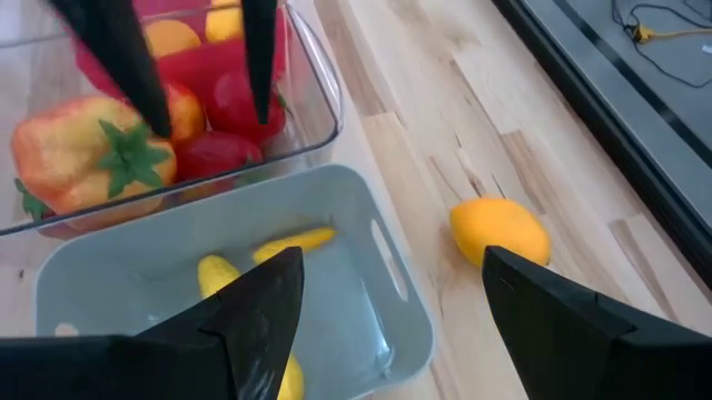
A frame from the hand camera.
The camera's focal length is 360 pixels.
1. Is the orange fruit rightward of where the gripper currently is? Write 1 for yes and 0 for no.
1
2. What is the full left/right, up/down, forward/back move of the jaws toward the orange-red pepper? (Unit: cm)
15.6 left, 1.2 up, 9.3 forward
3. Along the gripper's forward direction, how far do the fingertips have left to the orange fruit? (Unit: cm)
13.7
